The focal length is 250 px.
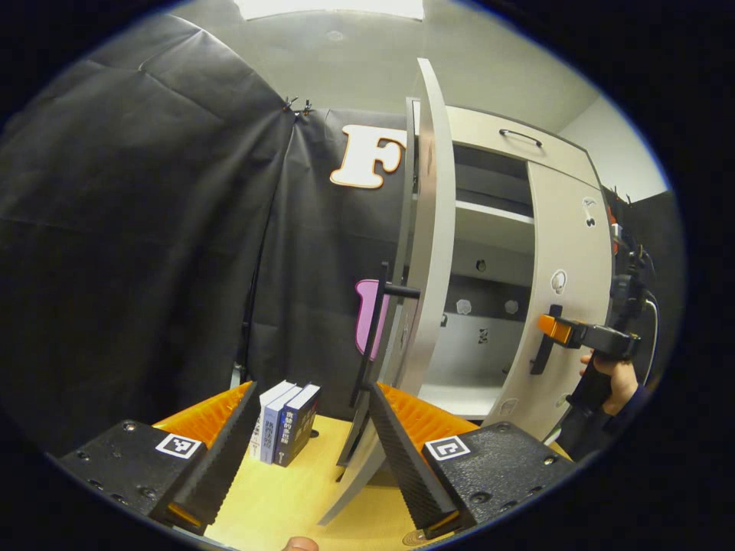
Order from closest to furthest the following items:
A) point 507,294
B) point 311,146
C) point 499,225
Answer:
point 499,225 → point 507,294 → point 311,146

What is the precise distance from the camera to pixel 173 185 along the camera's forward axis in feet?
1.000

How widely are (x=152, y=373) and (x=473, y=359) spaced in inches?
31.56

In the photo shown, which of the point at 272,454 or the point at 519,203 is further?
the point at 519,203

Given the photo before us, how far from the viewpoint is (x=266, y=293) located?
25.28 inches

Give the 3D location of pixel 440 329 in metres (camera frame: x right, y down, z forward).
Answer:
(0.206, 0.164, 0.640)

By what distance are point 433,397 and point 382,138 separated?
85.0 centimetres

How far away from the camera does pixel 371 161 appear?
0.698m

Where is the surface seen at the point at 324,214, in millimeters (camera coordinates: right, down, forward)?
(-124, -207, 702)

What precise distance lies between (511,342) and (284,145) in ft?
3.180

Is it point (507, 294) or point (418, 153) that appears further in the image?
point (507, 294)

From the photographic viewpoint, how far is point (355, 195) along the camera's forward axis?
2.304ft

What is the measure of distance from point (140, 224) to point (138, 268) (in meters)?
0.089

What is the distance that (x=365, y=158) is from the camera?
0.699 metres

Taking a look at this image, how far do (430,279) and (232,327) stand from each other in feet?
1.879

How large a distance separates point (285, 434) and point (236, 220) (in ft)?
1.899

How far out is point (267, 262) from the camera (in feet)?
2.103

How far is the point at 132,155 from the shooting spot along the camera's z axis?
19.2 centimetres

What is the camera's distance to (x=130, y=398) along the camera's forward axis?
9.93 inches

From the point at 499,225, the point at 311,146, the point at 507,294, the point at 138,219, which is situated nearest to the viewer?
the point at 138,219

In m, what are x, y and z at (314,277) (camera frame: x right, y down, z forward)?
(-0.154, 0.006, 0.701)

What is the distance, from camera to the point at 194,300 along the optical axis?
0.434m

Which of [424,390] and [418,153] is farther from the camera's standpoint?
[424,390]
